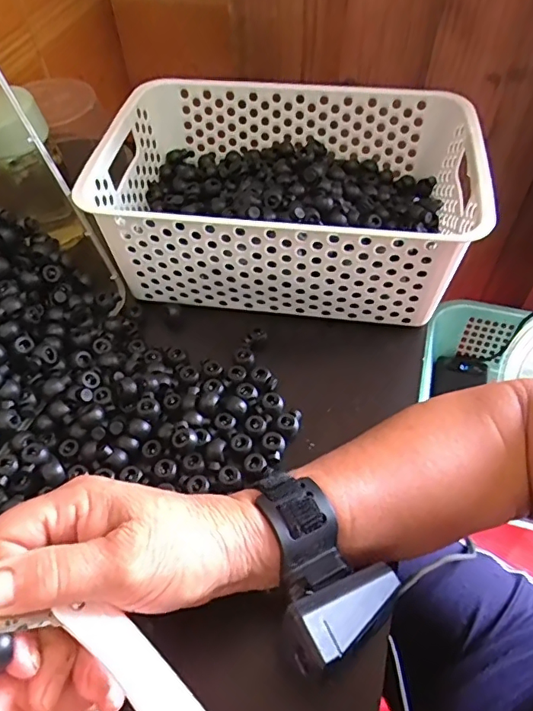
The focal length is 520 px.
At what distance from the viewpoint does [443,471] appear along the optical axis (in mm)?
297

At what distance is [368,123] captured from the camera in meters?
0.50

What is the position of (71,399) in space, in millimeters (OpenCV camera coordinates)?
(-144, 32, 380)

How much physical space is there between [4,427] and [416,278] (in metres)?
0.32

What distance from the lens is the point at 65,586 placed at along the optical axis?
20.9 centimetres

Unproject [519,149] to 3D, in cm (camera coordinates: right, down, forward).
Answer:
(34.9, -28.4, 71.1)

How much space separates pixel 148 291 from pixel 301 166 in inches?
7.13

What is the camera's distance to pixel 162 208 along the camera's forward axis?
0.49 meters

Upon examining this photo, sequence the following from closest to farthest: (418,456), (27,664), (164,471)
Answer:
(27,664) < (418,456) < (164,471)

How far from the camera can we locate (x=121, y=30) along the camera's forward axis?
0.79 meters

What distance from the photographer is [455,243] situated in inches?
13.82

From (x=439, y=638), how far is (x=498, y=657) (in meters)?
0.04

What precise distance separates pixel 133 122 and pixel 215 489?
342 millimetres

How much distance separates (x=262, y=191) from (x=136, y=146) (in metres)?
0.13

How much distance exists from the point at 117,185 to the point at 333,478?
0.32 metres

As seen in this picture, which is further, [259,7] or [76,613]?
[259,7]

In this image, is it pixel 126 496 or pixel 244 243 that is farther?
pixel 244 243

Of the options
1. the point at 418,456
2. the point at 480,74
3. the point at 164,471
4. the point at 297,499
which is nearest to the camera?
the point at 297,499

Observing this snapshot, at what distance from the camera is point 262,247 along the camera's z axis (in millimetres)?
382

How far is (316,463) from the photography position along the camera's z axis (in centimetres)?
30.1

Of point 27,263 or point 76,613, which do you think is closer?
point 76,613

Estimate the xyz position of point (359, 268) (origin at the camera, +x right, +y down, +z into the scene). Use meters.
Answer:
(0.070, -0.066, 0.389)

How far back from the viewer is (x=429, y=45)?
55.8 cm
